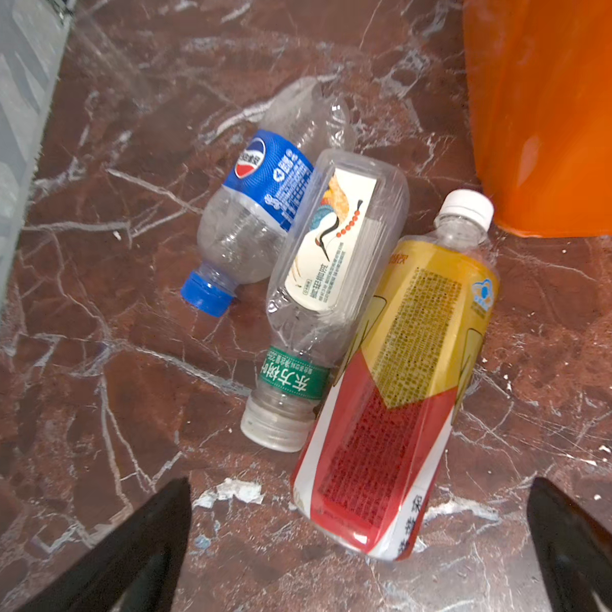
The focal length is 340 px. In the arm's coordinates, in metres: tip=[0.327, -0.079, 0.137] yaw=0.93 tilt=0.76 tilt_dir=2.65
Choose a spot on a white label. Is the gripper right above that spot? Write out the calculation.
White label: at (330, 265)
Spot straight below the gripper: (373, 467)
Offset right in the image ≈ -0.022 m
Offset up in the image ≈ 0.095 m
Image right, in the arm's axes = (cos(yaw), sin(yaw)) = (cos(0.93), sin(0.93)) = (0.598, 0.802)
Image up, in the arm's axes = (-sin(yaw), cos(yaw)) = (-0.802, 0.598)
Move = offset right × image right + offset up × image up = -0.022 × (0.598, 0.802) + 0.095 × (-0.802, 0.598) = (-0.089, 0.039) m
Goal = tip + move = (0.327, -0.079) + (-0.089, 0.039) = (0.238, -0.040) m
Length of the move = √((-0.089)² + 0.039²) = 0.097 m
Lined up (within 0.02 m)? 0.097 ≥ 0.02, so no
